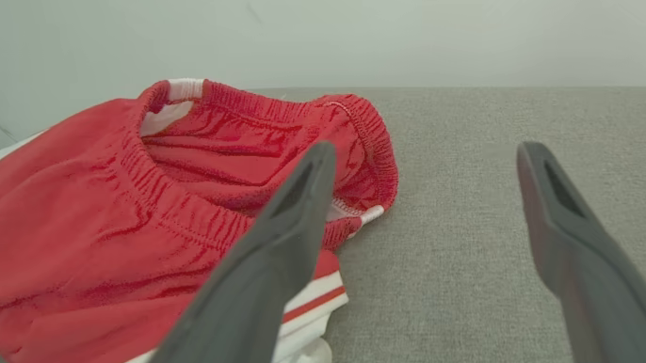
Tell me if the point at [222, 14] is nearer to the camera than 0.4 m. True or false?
false

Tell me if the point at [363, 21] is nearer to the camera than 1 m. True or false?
true

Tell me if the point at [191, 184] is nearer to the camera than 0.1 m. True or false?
false

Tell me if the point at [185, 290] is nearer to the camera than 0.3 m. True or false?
true

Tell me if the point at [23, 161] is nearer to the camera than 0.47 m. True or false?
true

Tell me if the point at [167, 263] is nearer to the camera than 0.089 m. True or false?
false

